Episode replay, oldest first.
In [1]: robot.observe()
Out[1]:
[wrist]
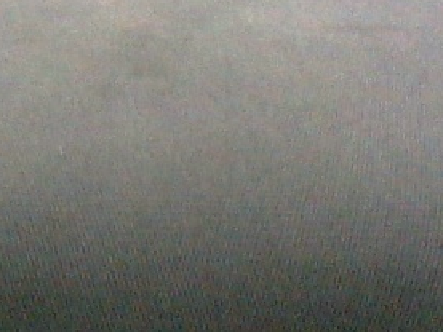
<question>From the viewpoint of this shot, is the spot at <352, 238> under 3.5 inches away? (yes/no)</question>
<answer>no</answer>
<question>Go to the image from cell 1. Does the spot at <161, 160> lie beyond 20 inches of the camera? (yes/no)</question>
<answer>no</answer>
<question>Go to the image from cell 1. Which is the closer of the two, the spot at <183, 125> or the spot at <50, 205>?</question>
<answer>the spot at <50, 205></answer>
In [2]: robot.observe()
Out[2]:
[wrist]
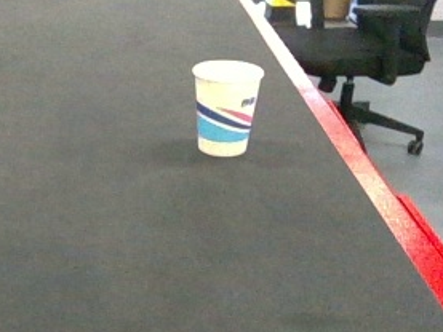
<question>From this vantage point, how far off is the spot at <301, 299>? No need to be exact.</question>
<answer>roughly 19 inches</answer>
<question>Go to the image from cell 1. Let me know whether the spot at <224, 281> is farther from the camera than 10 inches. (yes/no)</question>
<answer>no</answer>
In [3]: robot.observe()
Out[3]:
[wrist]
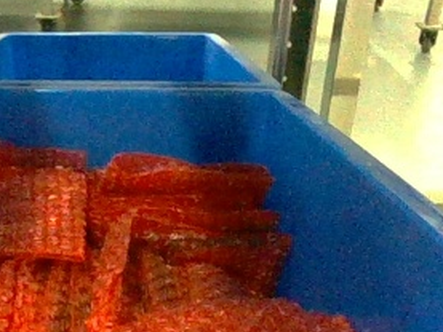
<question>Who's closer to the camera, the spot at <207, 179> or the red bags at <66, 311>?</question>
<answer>the red bags at <66, 311></answer>
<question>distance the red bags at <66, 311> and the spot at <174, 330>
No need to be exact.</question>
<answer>roughly 3 inches</answer>
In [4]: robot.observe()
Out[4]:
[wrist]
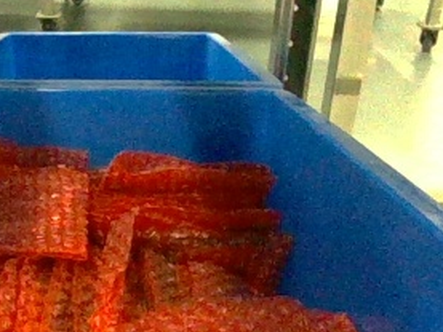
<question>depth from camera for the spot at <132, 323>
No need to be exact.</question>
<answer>roughly 13 inches</answer>
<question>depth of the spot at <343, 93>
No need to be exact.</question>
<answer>roughly 36 inches</answer>
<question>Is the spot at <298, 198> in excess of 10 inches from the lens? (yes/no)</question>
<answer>yes</answer>
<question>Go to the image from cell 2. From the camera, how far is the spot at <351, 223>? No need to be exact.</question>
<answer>roughly 24 inches</answer>
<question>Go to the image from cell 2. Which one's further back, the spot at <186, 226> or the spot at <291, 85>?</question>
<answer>the spot at <291, 85></answer>
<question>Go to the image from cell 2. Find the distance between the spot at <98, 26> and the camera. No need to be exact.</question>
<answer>roughly 47 inches</answer>
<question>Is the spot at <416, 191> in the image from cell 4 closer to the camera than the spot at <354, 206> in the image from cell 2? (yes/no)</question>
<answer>yes</answer>
